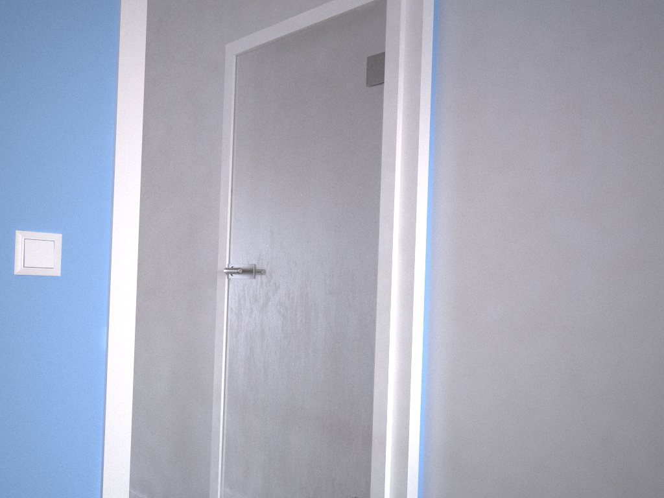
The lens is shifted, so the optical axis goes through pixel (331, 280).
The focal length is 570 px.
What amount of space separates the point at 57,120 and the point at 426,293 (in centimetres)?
121

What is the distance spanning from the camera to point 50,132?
1.07m

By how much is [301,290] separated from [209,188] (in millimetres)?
1025

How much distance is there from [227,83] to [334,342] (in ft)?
4.07

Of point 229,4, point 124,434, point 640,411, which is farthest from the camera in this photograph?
point 229,4

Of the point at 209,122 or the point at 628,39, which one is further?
the point at 209,122

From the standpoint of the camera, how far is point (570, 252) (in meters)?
1.56

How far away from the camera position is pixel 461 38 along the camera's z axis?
6.02ft

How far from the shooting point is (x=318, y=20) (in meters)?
2.11

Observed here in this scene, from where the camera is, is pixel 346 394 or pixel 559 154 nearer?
pixel 559 154

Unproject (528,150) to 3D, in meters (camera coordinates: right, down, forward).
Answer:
(0.57, -0.38, 1.66)

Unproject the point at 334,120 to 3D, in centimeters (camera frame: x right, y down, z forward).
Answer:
(1, -58, 206)

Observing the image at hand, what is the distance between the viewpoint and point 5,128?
1020 millimetres

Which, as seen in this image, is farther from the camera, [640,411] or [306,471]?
[306,471]

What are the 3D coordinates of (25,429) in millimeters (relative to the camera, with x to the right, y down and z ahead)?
(-561, 273, 1052)

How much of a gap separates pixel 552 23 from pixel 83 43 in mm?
1241

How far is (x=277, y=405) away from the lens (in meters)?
2.22

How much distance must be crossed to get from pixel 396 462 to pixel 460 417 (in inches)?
10.1

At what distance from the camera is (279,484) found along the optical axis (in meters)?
2.20

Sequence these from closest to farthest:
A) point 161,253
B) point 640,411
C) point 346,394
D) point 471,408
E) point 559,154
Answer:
point 640,411 → point 559,154 → point 471,408 → point 346,394 → point 161,253

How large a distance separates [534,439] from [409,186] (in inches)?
33.5

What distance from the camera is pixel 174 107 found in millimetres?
3169

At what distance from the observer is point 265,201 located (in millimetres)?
2299
